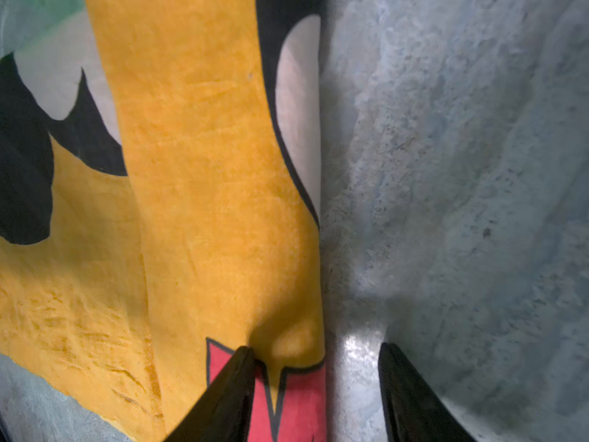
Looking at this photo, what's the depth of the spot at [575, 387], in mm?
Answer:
70 millimetres
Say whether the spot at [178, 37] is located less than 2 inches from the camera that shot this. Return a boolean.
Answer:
False
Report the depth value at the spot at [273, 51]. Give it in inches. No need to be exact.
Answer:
3 inches
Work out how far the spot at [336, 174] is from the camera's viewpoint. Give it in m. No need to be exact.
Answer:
0.09 metres
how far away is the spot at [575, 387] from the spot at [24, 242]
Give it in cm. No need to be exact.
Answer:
34 centimetres
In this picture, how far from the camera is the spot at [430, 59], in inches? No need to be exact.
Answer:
3 inches
